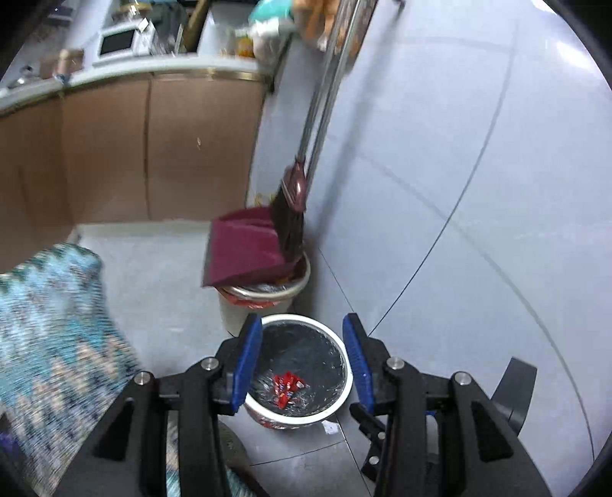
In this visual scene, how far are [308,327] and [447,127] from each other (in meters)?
0.485

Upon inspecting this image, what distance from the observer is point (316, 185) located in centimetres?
69.1

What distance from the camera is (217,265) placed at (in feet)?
1.764

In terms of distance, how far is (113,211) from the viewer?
80.5 centimetres

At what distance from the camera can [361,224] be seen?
498mm

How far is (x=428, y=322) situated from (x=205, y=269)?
0.493 m

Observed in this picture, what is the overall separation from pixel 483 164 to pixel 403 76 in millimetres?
253

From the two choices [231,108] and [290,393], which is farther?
[231,108]

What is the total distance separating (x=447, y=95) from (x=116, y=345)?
55.7cm

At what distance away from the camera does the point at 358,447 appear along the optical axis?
47.9 cm

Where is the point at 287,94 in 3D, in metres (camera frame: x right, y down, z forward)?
(-0.048, -0.512, 0.607)

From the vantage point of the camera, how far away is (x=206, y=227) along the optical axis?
104.6 centimetres

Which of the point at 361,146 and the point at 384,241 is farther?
the point at 361,146

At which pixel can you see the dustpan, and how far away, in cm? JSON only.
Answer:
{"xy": [244, 254], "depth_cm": 57.5}

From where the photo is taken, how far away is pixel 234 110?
73.7 cm

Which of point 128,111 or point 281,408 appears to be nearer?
point 281,408

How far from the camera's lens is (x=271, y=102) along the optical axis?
66.9cm

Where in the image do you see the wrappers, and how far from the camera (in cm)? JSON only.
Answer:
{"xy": [285, 388], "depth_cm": 51.6}

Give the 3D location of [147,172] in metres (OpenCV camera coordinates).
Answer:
(-0.644, -0.349, 0.768)
